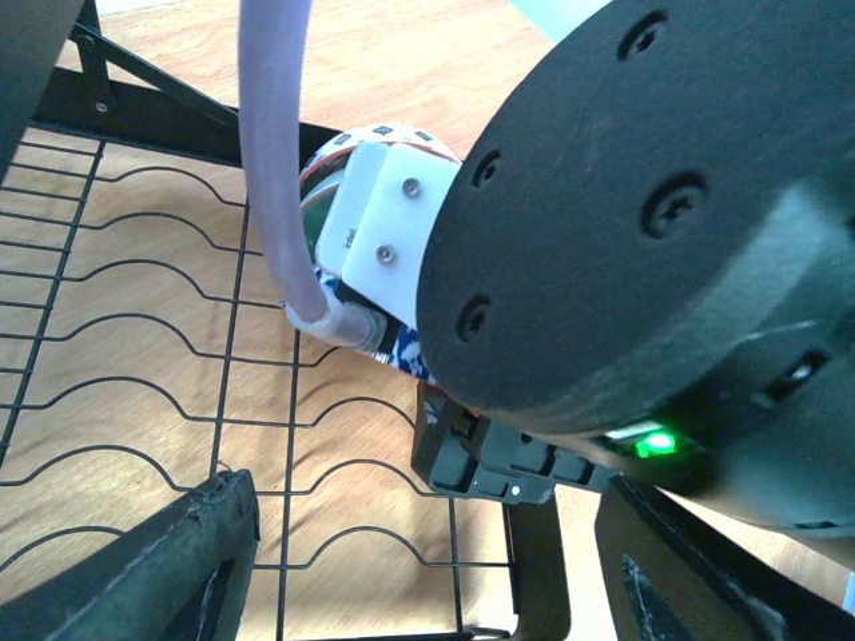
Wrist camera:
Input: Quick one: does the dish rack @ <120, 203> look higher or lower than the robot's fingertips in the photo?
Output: higher
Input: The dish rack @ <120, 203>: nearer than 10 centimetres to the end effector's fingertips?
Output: no
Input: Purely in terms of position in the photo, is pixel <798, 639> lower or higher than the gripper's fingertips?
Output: lower
